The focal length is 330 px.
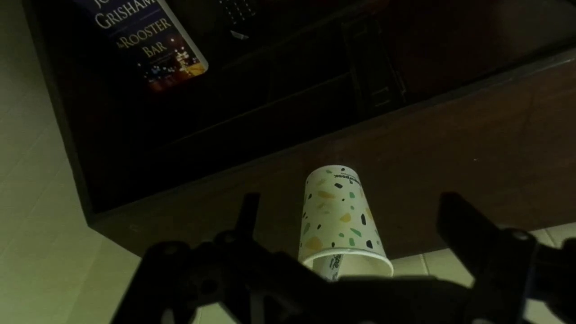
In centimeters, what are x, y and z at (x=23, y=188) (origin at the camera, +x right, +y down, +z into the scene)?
(-62.9, 5.6, 77.8)

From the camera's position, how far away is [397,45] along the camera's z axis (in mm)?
392

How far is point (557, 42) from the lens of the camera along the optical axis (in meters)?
0.276

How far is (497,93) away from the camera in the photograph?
11.26 inches

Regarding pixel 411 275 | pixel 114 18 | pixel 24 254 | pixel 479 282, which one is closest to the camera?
pixel 479 282

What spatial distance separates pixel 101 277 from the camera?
861 millimetres

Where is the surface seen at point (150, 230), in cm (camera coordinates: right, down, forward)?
(-18.6, 8.8, 44.0)

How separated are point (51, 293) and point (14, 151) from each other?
13.66 inches

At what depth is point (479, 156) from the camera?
34.3 centimetres

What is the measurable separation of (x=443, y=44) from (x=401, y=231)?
24.5 centimetres

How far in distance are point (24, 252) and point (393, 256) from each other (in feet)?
2.629

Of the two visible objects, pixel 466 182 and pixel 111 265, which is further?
pixel 111 265

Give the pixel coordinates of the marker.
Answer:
(330, 267)

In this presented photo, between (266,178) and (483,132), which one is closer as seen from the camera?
(483,132)

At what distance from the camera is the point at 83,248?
0.882 meters

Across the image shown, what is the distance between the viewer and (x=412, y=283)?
9.4 centimetres

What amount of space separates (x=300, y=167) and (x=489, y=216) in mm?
258

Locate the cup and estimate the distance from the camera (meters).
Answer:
[339, 211], 0.298 meters

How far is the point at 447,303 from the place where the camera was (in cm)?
8.6
